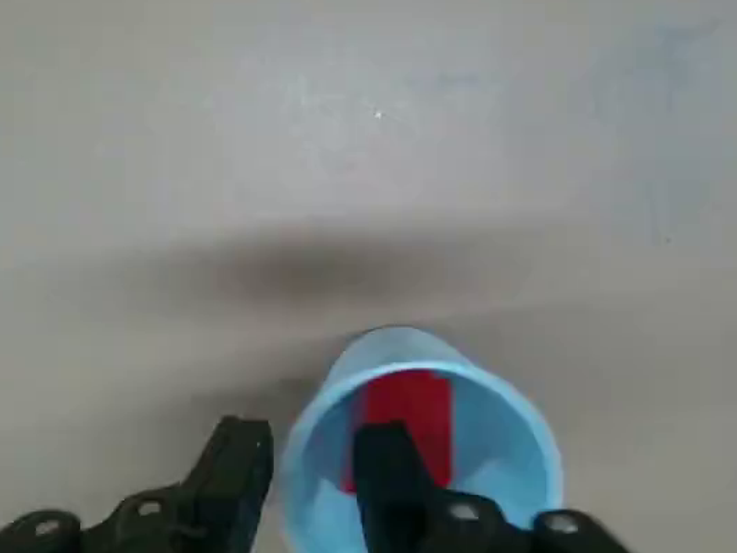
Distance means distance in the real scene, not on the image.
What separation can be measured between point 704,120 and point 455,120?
4.04 inches

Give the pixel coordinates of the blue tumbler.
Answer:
[304, 483]

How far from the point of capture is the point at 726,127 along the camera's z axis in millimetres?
222

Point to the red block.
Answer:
(412, 422)

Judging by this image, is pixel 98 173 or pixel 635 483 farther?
pixel 635 483

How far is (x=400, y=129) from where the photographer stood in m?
0.21

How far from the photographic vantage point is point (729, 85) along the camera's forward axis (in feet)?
0.72

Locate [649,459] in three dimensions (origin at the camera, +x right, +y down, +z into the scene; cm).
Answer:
(12.5, 8.2, 24.1)

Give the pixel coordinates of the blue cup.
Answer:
[499, 440]

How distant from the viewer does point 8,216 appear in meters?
0.21

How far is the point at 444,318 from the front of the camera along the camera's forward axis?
0.23 metres

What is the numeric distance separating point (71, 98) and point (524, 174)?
0.18 m

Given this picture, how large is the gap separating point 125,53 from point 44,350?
0.12m

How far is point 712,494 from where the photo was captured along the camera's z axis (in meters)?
0.25

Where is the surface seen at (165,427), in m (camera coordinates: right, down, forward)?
(-0.087, 0.065, 0.225)

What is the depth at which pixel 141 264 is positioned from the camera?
0.21 meters

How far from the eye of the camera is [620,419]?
0.779ft

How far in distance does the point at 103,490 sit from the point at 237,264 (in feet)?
0.38

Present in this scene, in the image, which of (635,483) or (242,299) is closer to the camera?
(242,299)
